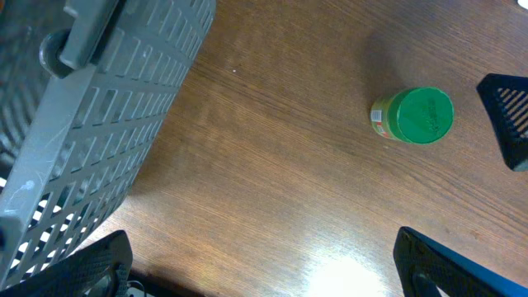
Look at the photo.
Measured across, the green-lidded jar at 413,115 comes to 6 cm.
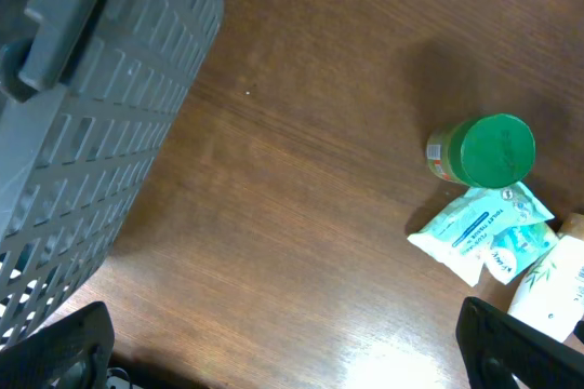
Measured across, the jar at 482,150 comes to 6 cm.
